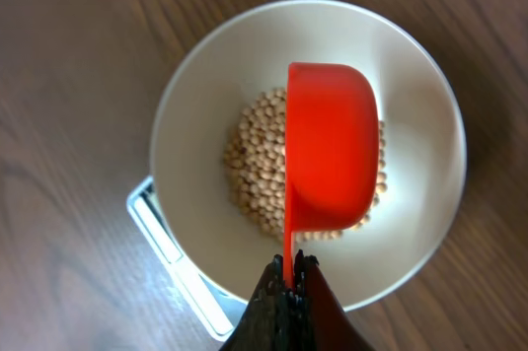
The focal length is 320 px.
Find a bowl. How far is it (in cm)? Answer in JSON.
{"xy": [312, 31], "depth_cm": 18.0}
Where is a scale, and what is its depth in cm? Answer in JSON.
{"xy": [218, 310], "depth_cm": 26.2}
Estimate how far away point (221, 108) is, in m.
0.214
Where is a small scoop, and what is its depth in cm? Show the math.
Location: (332, 134)
Opposite edges: (286, 175), (375, 176)
Apparent size = √((375 - 286)² + (176 - 175)²) = 89 px
True size ≈ 2.7 cm
Depth = focal length × true size / apparent size = 320 × 2.7 / 89 = 9.7 cm
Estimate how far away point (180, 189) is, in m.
0.194
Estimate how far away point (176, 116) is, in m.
0.188
